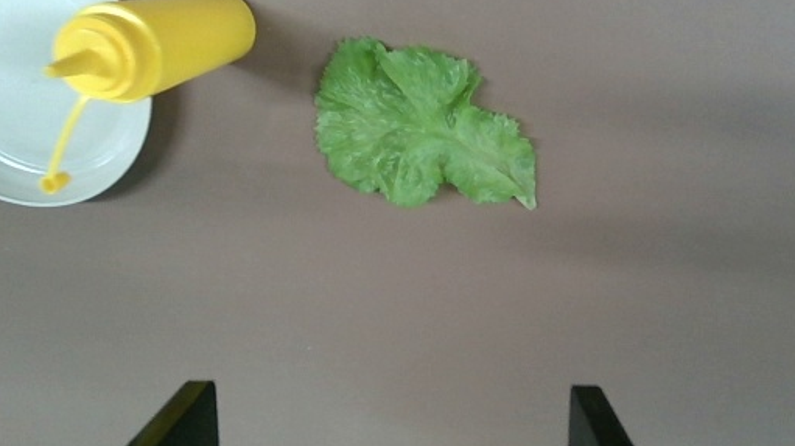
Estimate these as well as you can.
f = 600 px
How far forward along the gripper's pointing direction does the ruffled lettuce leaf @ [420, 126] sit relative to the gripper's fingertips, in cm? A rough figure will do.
It's 26 cm.
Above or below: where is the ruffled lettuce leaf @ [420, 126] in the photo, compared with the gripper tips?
In the photo, the ruffled lettuce leaf @ [420, 126] is above the gripper tips.
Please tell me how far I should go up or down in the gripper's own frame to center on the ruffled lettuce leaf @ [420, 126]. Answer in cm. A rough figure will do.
Move the gripper 7 cm up.
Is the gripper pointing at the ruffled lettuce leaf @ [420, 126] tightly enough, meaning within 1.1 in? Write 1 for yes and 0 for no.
0
